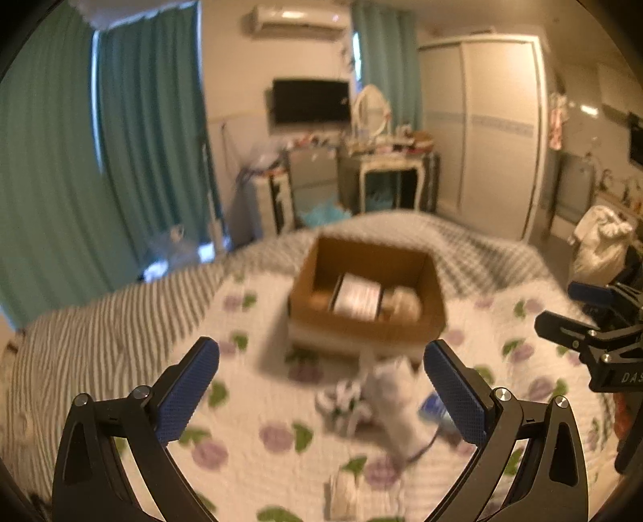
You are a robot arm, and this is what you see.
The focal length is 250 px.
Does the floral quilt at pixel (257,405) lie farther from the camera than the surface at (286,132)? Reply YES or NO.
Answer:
NO
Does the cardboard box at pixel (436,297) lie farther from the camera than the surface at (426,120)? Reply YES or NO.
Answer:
NO
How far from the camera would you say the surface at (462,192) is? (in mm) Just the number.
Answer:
2202
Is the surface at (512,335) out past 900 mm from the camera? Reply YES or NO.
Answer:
NO
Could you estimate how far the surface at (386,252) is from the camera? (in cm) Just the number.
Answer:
45
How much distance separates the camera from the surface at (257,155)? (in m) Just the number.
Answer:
1.73
